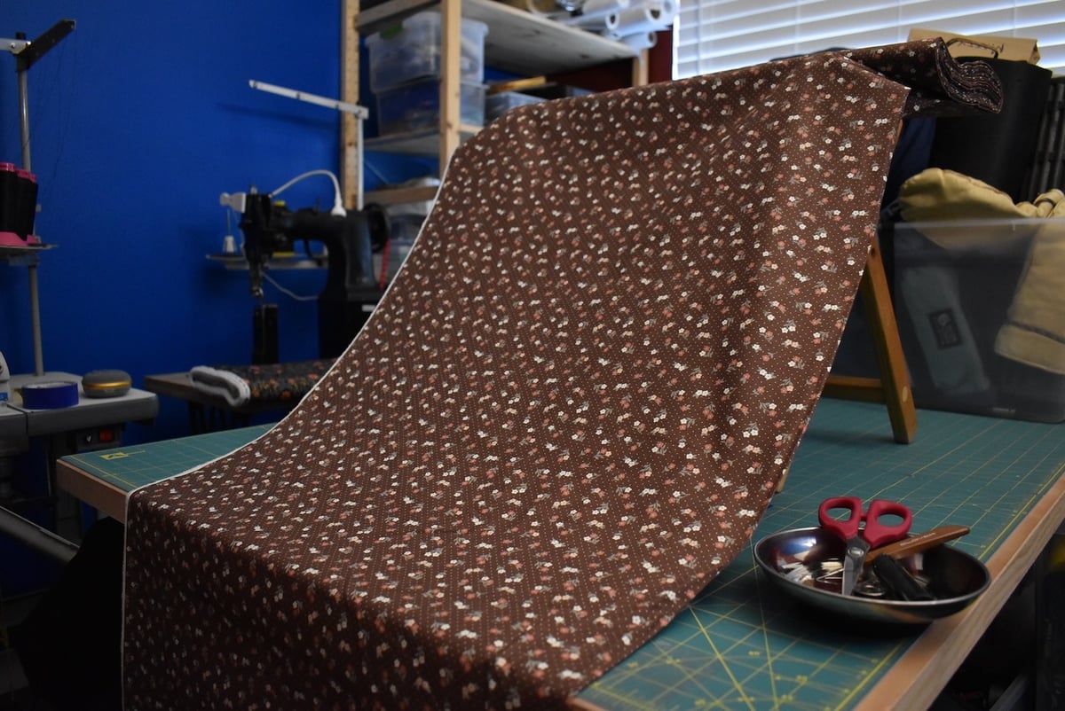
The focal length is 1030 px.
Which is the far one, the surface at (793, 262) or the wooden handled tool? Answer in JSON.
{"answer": "surface at (793, 262)"}
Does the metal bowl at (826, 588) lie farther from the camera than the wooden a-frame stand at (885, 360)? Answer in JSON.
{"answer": false}
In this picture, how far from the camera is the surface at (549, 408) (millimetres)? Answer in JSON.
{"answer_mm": 1008}
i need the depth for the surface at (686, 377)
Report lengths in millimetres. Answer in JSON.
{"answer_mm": 946}
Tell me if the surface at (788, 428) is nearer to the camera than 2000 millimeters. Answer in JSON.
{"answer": true}
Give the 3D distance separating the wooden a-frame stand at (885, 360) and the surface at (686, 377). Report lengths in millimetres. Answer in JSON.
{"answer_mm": 363}
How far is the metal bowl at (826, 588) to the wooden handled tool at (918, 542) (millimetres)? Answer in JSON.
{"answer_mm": 80}
